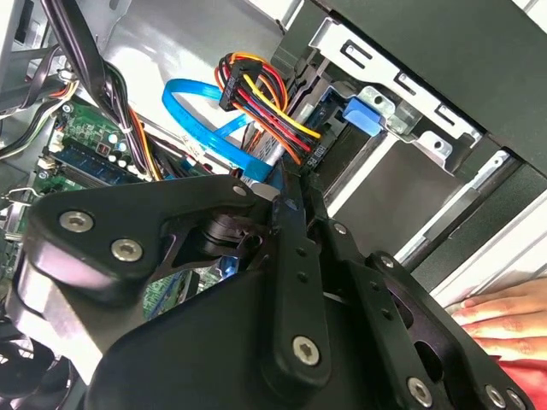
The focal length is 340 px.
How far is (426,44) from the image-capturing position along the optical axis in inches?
4.75

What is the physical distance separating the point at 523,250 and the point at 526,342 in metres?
0.099

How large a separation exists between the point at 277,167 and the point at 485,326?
0.357 m

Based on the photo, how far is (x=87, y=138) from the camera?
0.972 ft

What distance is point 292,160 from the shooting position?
6.34 inches

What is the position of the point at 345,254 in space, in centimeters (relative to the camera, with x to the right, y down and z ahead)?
(2.5, 1.7, 11.5)

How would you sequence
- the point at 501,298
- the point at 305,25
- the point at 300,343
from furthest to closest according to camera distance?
the point at 501,298 → the point at 305,25 → the point at 300,343

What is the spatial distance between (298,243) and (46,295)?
62mm

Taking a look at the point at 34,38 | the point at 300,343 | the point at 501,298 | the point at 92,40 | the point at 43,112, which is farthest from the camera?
the point at 501,298

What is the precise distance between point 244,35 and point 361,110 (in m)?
0.174

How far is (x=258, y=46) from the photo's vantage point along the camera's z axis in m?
0.279

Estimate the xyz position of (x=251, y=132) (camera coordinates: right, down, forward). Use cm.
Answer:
(-1.6, -5.3, 26.0)

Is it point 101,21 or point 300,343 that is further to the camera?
point 101,21

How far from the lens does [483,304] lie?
0.389 m

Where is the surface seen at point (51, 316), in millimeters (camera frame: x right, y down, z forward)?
(-46, 24, 70)

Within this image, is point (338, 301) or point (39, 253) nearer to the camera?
point (39, 253)

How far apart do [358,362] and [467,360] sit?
34 mm

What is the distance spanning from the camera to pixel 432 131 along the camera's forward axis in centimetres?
15.1

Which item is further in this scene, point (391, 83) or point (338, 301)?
point (391, 83)

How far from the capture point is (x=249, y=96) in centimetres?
15.3

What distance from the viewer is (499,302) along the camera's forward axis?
38.2 cm

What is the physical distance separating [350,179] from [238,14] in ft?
0.604

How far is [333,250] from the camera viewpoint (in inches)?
4.56
